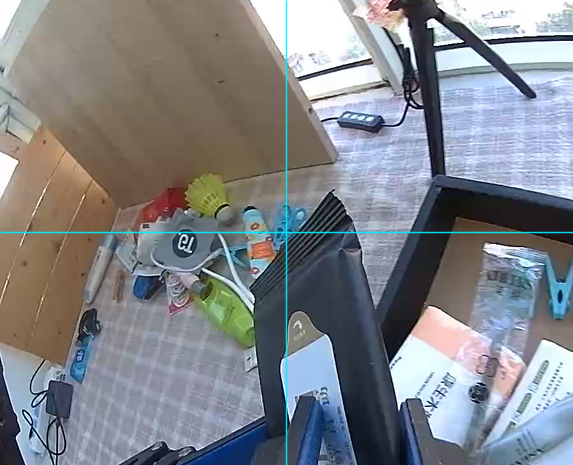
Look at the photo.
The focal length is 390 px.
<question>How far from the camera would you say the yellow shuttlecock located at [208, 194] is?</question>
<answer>21.2 inches, roughly.</answer>
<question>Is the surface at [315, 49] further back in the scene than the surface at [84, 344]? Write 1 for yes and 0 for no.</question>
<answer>0</answer>
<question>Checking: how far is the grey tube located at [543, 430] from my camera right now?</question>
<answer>About 7.0 inches from the camera.</answer>
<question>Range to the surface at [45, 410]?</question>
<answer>The depth is 23.4 inches.</answer>
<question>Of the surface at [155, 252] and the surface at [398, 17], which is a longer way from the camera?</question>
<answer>The surface at [155, 252], by depth.</answer>
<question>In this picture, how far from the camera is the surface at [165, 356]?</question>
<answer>19.5 inches, roughly.</answer>
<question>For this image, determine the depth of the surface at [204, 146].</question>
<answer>Roughly 21.6 inches from the viewpoint.</answer>
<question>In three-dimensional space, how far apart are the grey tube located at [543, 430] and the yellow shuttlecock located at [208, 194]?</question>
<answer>It's about 18.8 inches.</answer>
